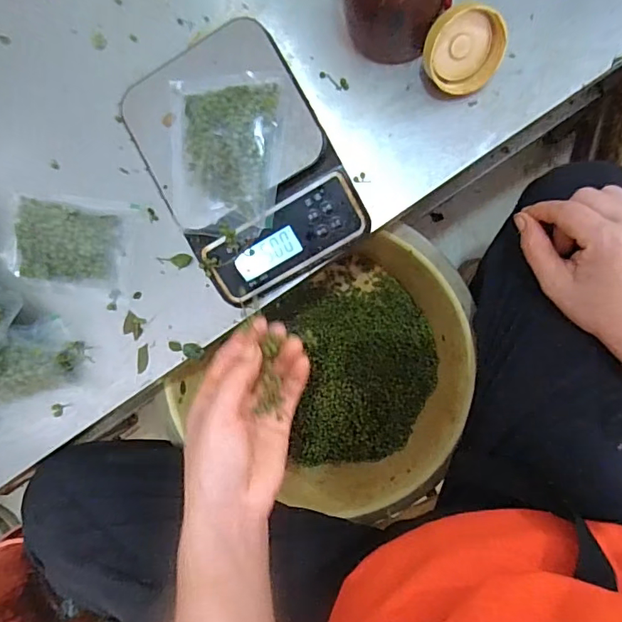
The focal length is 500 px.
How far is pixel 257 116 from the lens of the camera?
0.40m

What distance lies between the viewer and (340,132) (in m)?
0.47

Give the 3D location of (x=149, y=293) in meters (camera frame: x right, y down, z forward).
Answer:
(-0.158, -0.017, 0.490)

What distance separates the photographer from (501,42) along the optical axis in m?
0.41

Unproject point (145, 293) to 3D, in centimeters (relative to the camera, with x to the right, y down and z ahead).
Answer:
(-16.3, -1.7, 49.0)

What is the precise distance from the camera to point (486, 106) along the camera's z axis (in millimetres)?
442

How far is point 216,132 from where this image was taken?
401 millimetres

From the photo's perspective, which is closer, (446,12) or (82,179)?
(446,12)

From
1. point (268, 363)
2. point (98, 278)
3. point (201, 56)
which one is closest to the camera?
point (268, 363)

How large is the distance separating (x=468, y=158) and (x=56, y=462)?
47.0 cm

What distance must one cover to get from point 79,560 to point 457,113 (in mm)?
531

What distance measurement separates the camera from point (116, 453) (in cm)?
46.2

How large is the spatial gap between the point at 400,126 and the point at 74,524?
18.65 inches

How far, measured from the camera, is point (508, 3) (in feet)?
1.46

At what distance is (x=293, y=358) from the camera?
396 millimetres

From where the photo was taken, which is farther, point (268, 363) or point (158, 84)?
point (158, 84)

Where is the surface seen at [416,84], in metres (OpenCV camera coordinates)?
(0.097, -0.207, 0.455)

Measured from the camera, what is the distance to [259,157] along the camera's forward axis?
0.40m

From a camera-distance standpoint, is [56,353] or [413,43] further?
[56,353]

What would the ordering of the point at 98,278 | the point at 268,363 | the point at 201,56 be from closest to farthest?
the point at 268,363
the point at 201,56
the point at 98,278

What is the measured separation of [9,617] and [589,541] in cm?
87.1

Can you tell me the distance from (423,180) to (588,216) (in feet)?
0.50

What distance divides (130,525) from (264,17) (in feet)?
1.62
